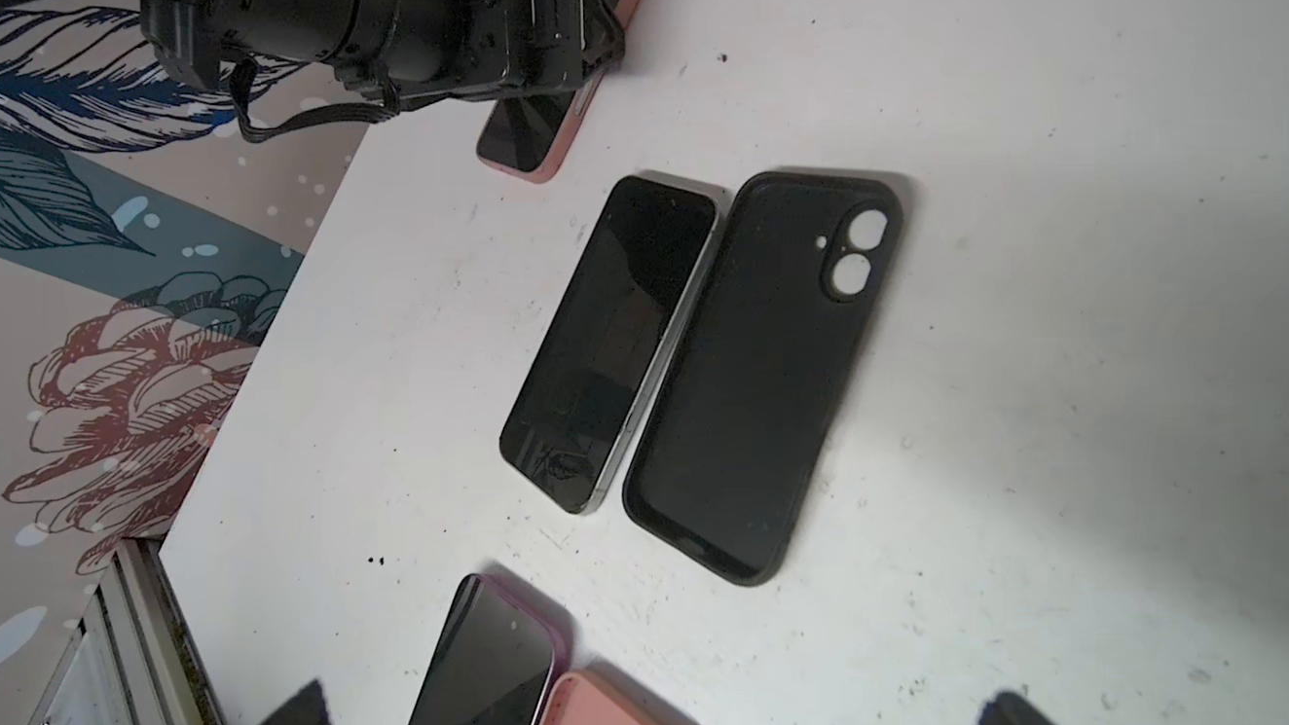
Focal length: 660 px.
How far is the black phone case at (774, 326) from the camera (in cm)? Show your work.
Physical size ≈ 15.3 cm
Edge pixels: (690, 555), (830, 176)
Apparent size = √((830 − 690)² + (555 − 176)²) = 404 px
Depth = focal length × physical size / apparent size = 660 × 15.3 / 404 = 25.0 cm
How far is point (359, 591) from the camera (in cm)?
36.6
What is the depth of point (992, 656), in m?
0.195
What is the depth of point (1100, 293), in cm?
20.6
